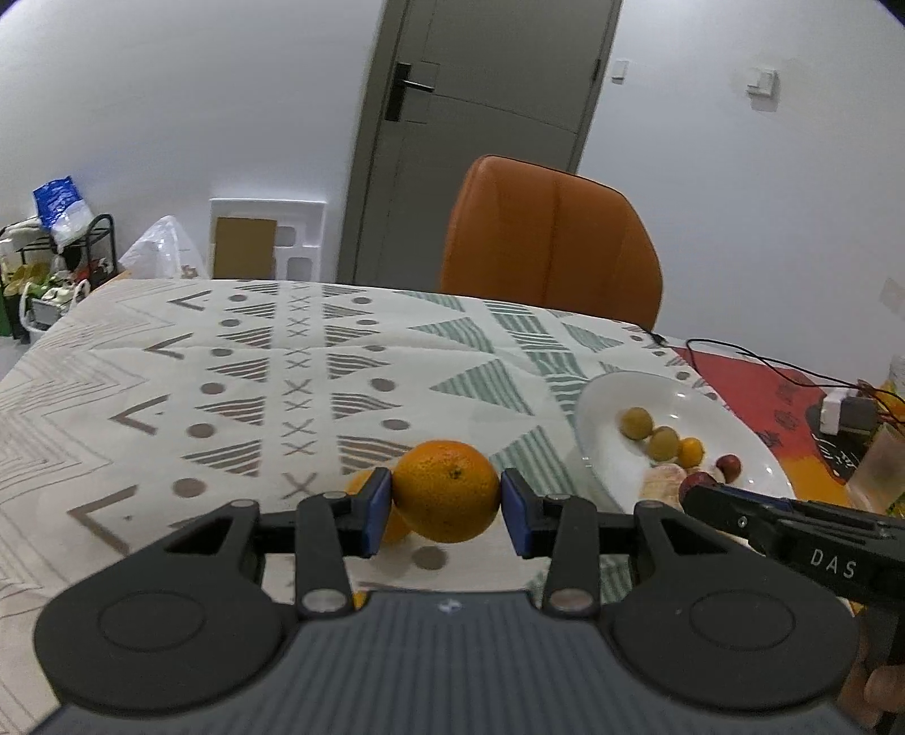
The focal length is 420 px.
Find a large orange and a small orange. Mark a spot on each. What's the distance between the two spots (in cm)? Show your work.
Large orange: at (444, 483), depth ≈ 13.2 cm
Small orange: at (689, 455), depth ≈ 28.7 cm
Difference across the image ≈ 19.1 cm
Depth difference = 28.7 - 13.2 = 15.5 cm
Total distance = sqrt(difference across the image^2 + depth difference^2) = sqrt(19.1^2 + 15.5^2) = 24.6 cm
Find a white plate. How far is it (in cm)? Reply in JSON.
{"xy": [620, 463], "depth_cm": 28.7}
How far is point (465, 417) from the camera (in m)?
0.29
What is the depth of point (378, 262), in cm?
161.6
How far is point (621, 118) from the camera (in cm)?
124.4
